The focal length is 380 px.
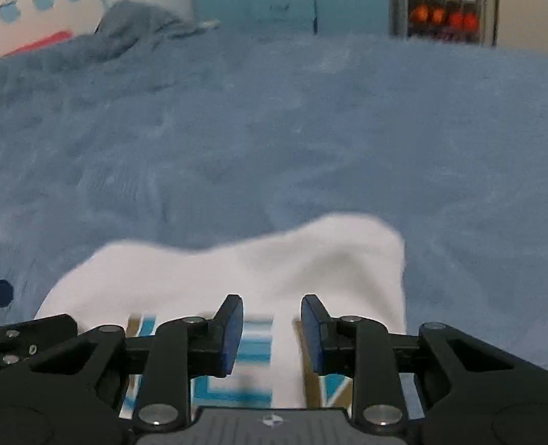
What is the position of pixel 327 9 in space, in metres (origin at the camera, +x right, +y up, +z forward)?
(0.290, 1.138, 1.816)

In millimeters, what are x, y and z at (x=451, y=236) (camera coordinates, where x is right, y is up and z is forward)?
(158, -13, 318)

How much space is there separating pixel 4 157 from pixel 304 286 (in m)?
0.645

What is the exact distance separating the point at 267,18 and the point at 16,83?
152.6cm

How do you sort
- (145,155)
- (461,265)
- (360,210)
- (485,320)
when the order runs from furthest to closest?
(145,155)
(360,210)
(461,265)
(485,320)

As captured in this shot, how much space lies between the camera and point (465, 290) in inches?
10.47

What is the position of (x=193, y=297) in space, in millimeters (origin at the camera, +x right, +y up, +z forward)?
(-53, -49, 246)

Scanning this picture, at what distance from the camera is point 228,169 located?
1.516ft

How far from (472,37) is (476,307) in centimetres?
224.7

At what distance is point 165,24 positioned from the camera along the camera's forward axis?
114.3 centimetres

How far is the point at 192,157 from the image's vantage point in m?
0.500

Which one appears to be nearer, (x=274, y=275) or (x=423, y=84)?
(x=274, y=275)

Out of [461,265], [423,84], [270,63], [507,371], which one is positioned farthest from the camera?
[270,63]

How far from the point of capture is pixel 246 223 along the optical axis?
0.369 m

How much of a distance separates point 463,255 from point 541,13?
239.8cm

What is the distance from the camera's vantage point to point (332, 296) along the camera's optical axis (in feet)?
0.827

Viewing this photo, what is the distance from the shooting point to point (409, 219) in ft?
1.139

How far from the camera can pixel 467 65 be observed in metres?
0.754

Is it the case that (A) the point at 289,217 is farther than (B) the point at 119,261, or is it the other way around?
(A) the point at 289,217

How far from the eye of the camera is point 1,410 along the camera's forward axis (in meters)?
0.048

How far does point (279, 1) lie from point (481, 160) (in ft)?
6.142

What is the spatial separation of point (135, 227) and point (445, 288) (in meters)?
0.303
